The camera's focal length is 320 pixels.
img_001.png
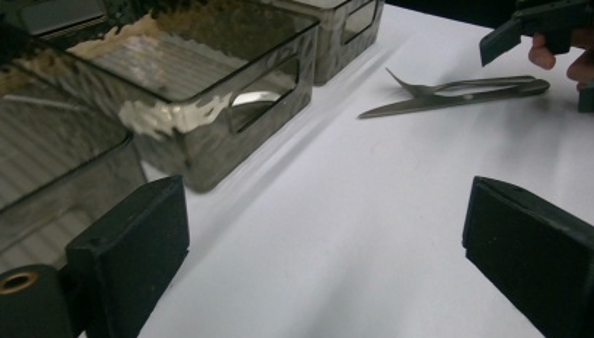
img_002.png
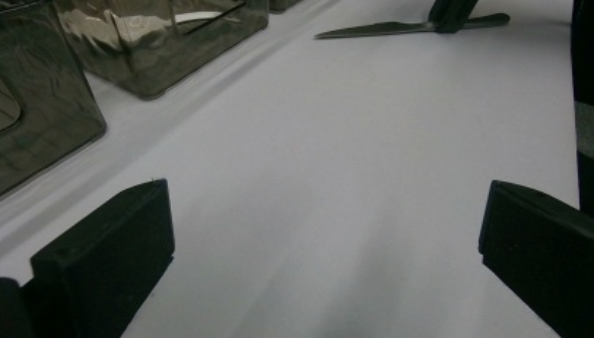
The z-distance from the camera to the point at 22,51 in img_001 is 24.1 cm.
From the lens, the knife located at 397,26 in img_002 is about 31.1 cm away.
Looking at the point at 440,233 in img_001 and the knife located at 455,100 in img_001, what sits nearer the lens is the point at 440,233 in img_001.
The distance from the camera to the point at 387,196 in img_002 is 17.2 cm.
